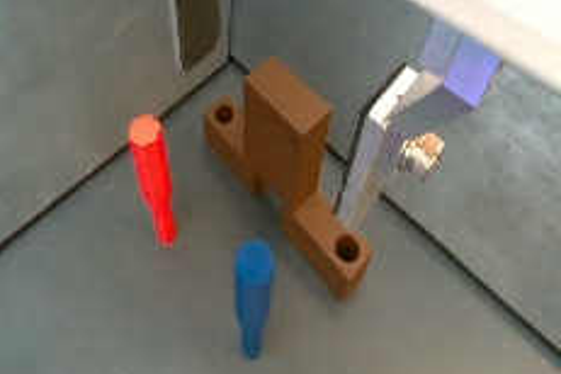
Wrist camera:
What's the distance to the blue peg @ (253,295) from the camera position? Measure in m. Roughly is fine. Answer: roughly 0.21 m
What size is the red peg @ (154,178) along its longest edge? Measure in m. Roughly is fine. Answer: roughly 0.10 m
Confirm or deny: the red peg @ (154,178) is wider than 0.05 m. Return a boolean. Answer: false
